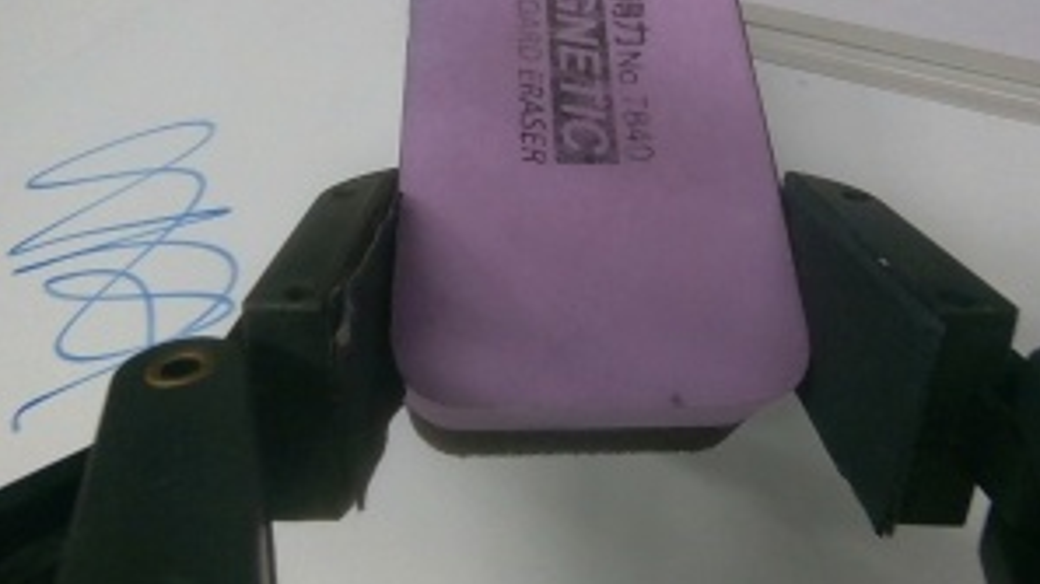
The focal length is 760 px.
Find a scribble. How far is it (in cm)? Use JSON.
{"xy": [145, 281], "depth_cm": 21.2}
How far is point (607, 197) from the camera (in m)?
0.092
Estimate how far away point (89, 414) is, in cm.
19.4
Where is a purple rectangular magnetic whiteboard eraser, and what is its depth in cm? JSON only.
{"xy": [600, 309], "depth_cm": 8.6}
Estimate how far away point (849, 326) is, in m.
0.079
